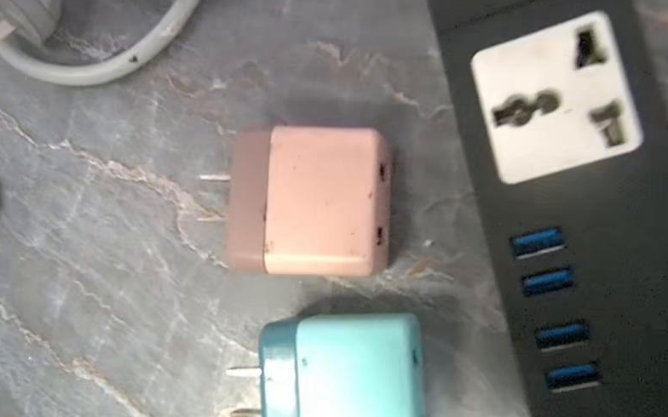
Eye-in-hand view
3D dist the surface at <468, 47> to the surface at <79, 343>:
17 centimetres
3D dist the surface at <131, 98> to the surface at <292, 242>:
10 centimetres
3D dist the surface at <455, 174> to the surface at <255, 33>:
9 centimetres
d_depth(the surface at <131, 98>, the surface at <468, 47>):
7 centimetres
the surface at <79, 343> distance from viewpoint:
22 centimetres
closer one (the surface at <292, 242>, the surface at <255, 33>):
the surface at <292, 242>
